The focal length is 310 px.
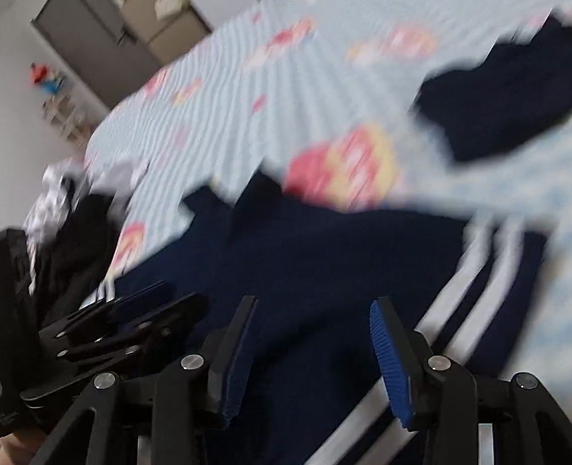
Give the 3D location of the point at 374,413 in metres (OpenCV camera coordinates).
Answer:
(0.043, 0.093, 0.132)

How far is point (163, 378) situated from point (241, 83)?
65.0 cm

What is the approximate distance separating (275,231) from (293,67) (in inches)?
15.44

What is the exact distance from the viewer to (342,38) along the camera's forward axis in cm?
47.2

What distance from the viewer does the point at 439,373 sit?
0.067 m

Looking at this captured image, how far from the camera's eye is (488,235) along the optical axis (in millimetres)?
150

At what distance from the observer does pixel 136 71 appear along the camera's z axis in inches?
94.64

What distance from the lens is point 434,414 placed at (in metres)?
0.058

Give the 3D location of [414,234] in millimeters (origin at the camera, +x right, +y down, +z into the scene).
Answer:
(79, 2, 177)

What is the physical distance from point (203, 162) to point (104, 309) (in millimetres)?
297

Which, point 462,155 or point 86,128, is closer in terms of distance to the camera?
point 462,155

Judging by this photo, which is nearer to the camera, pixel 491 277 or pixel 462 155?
pixel 491 277

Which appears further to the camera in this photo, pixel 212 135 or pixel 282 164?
pixel 212 135

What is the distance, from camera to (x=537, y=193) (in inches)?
5.56

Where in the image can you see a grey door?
[81,32]

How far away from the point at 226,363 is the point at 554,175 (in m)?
0.207

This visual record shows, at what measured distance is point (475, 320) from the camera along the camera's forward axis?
5.08 inches

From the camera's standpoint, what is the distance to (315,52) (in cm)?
49.6
